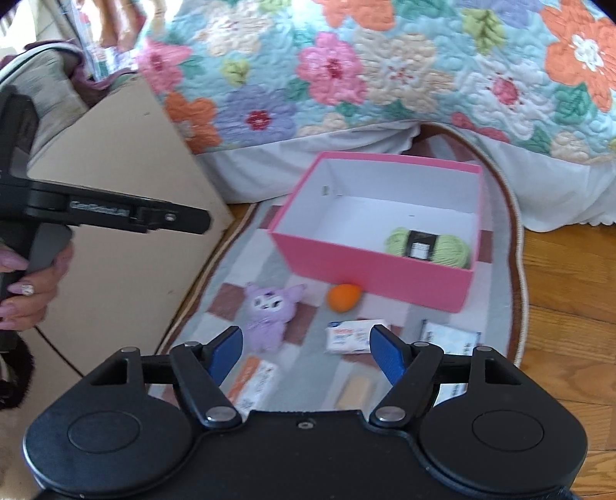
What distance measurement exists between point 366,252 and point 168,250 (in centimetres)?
36.9

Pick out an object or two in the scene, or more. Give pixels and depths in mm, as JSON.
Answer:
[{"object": "tissue pack", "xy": [347, 337], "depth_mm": 382}, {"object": "orange-and-white box", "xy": [254, 383], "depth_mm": 369}, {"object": "yarn label", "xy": [420, 246], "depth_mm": 368}]

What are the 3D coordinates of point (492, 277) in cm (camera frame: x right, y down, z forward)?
(29.4, 1.7, 38.0)

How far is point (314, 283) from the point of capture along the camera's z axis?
477mm

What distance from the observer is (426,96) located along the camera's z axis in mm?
365

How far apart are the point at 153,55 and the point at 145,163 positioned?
25.7cm

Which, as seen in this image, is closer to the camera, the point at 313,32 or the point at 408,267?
the point at 408,267

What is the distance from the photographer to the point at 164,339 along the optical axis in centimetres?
50.5

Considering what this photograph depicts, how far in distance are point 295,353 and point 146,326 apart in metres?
0.289

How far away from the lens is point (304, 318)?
0.445m

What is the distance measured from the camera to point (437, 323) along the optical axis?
37.3cm

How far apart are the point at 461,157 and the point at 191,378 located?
54.3cm

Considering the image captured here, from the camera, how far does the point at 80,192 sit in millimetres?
112

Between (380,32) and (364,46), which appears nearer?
(380,32)

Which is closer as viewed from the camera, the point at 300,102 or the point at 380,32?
the point at 380,32

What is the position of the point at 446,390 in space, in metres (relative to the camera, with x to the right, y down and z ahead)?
(0.163, 0.144, 0.280)

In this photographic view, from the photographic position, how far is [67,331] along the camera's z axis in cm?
32.5

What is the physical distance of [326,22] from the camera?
0.343 meters
